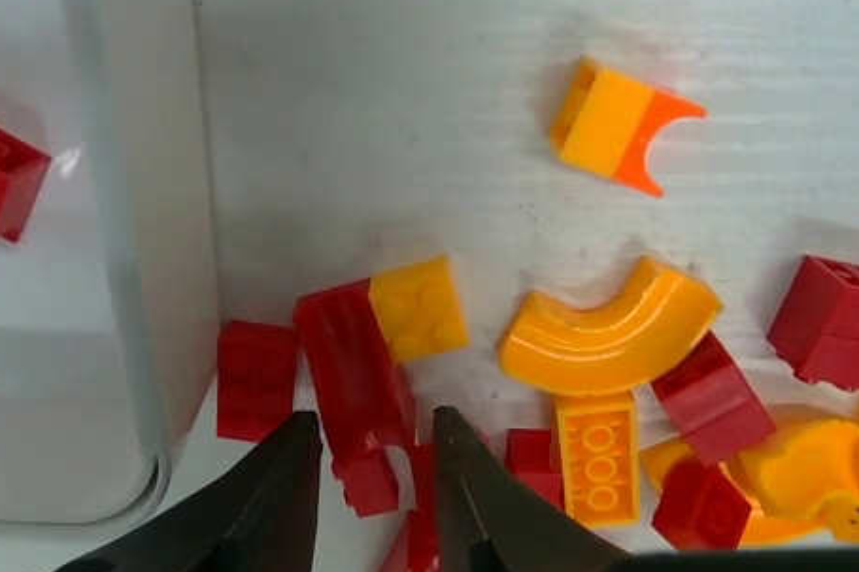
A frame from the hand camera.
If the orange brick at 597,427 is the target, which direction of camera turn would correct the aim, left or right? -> Right
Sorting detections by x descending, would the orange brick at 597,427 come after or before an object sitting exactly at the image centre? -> Before
